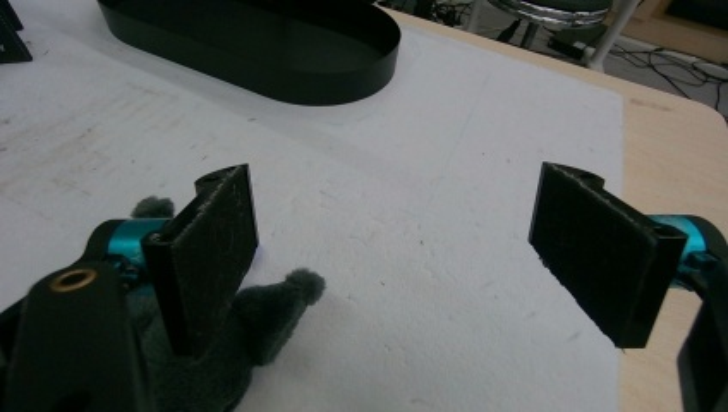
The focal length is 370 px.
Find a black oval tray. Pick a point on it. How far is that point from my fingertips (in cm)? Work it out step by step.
Where the fingertips would meet: pixel (393, 227), depth ≈ 11.2 cm
Black oval tray: pixel (304, 50), depth ≈ 35.5 cm
Forward = object depth - fingertip depth = 35.5 - 11.2 = 24.3 cm
Right of the fingertips ≈ -6.5 cm
Down from the fingertips ≈ -15.4 cm
Total distance = √(forward² + right² + down²) = √(24.3² + (-6.5)² + (-15.4)²) = 29.5 cm
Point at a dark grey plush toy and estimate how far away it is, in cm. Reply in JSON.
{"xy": [198, 385], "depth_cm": 12.5}
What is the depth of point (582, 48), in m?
1.838
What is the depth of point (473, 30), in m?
1.726
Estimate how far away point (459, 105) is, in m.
0.321
